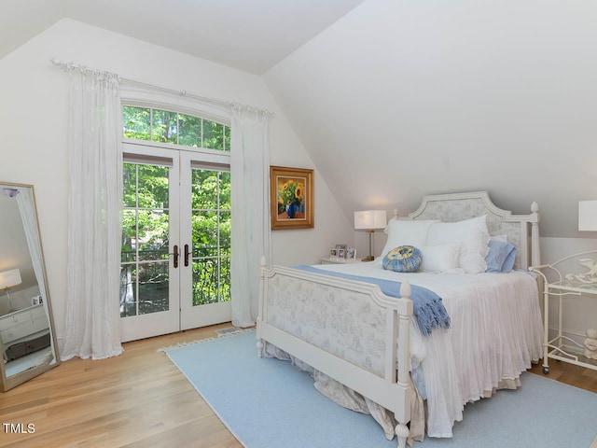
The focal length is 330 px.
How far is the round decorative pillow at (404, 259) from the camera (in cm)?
302.7
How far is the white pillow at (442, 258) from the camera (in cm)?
296.9
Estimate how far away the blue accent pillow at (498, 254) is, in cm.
304.5
